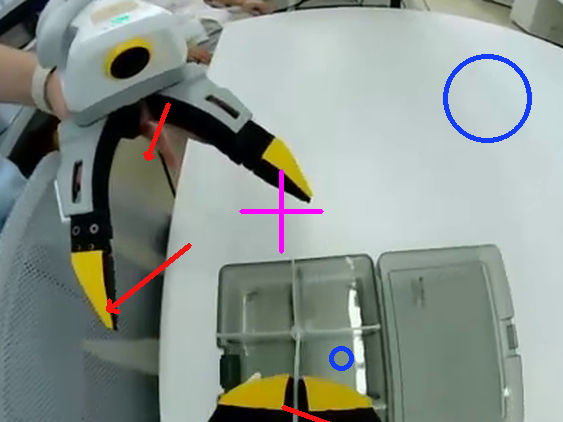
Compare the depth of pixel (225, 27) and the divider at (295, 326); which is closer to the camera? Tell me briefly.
Looks like the divider at (295, 326).

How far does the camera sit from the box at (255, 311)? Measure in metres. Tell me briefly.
Close to 0.235 meters.

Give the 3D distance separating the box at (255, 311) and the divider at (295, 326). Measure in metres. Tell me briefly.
Close to 0.037 meters.

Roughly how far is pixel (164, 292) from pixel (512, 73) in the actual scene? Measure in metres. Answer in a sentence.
They're about 0.658 meters apart.

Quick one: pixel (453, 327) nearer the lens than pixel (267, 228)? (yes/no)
yes

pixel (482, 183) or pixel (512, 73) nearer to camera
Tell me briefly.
pixel (482, 183)

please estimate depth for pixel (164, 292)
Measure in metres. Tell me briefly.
0.259 meters, roughly.

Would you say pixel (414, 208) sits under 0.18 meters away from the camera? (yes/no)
no

